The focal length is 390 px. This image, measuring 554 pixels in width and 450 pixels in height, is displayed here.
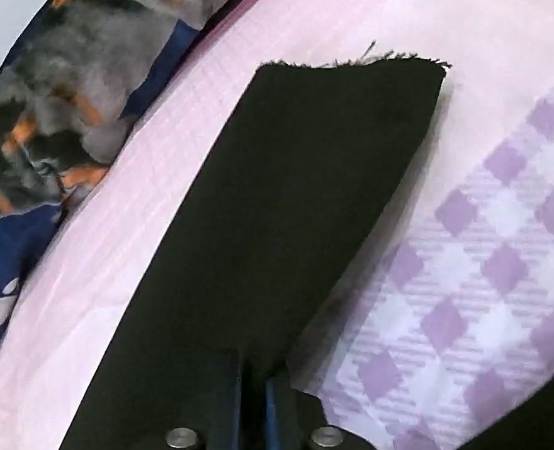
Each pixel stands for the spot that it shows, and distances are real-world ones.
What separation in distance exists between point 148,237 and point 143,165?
0.073 m

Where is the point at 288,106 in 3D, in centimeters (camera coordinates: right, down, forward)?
(0.6, -5.9, 18.7)

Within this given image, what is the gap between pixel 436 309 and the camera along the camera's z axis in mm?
111

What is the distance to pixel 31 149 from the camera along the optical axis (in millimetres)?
268

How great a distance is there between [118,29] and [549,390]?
0.319 meters

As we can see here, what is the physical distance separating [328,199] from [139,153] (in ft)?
0.639

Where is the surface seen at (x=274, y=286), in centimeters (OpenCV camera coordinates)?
(-0.1, 2.3, 14.8)

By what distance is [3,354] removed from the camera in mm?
346

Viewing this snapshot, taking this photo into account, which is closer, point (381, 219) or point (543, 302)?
point (543, 302)

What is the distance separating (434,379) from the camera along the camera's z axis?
0.102 metres

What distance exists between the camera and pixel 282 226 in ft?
0.518

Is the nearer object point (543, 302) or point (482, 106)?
point (543, 302)

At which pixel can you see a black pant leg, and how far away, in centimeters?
[315,186], 15.6 centimeters

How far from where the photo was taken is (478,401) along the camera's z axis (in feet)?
0.296

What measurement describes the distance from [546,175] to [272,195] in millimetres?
111

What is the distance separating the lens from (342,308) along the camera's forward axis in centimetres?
13.1

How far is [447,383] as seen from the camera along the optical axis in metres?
0.098

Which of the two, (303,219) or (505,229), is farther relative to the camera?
(303,219)
